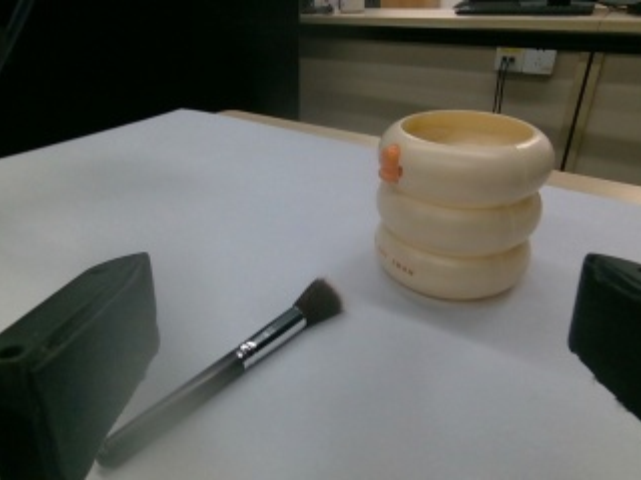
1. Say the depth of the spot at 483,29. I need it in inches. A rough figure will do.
41 inches.
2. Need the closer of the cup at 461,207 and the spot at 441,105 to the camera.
The cup at 461,207.
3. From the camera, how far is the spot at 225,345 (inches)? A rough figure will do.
10 inches.
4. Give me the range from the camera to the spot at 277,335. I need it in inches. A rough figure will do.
9 inches.
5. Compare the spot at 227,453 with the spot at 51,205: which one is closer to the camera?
The spot at 227,453.
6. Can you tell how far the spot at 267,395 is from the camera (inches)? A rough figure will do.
9 inches.
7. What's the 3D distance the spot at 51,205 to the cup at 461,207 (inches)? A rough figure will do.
15 inches.
